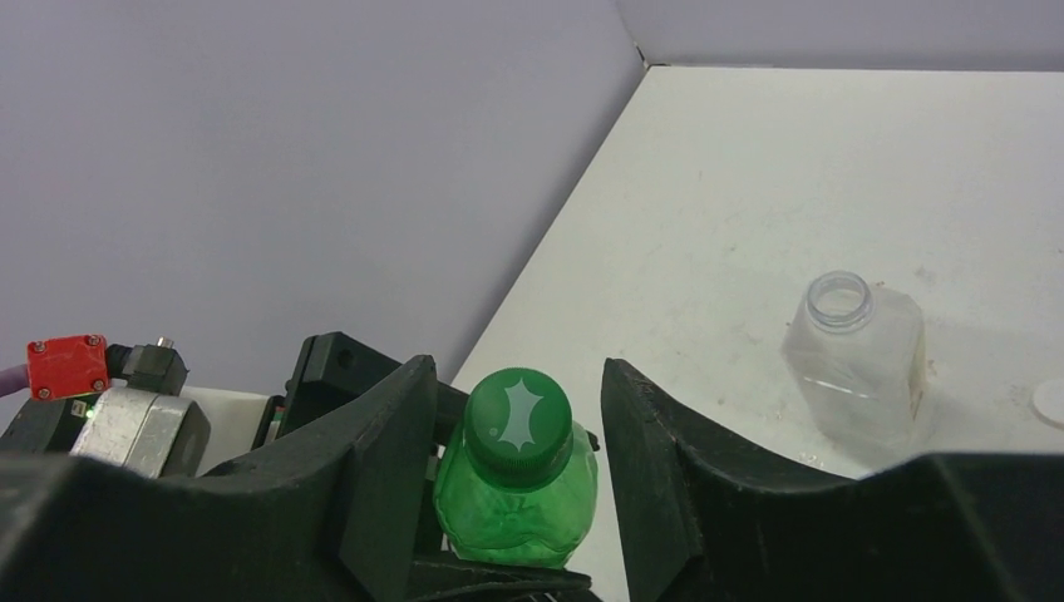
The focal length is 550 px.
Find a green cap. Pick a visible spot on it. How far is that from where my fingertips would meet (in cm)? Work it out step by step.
Where the fingertips would meet: at (516, 367), depth ≈ 14.9 cm
Green cap: at (518, 413), depth ≈ 14.5 cm
Ahead = object depth - fingertip depth = 14.5 - 14.9 = -0.4 cm
Right of the fingertips ≈ 0.1 cm
Down from the fingertips ≈ 1.2 cm
Straight-line distance = √(ahead² + right² + down²) = √((-0.4)² + 0.1² + 1.2²) = 1.3 cm
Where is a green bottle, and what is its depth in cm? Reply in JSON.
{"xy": [518, 469], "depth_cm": 14.1}
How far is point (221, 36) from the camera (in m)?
0.497
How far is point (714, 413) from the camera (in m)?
0.579
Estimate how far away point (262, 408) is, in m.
0.209
